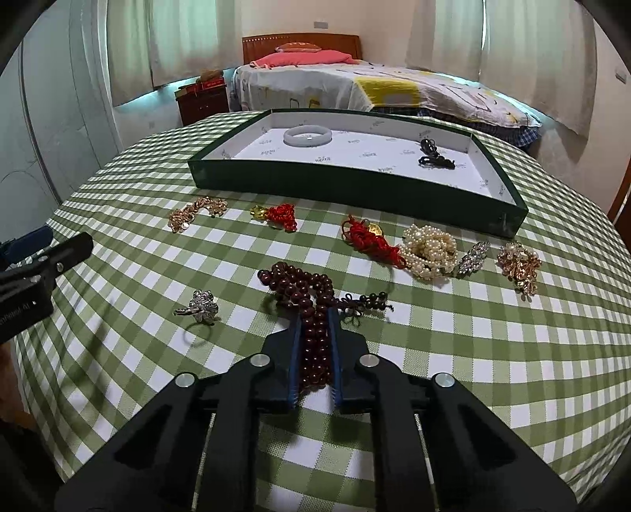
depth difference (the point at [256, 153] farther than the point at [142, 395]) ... 19.9 cm
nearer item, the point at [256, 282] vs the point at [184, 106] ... the point at [256, 282]
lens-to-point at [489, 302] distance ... 13.1 cm
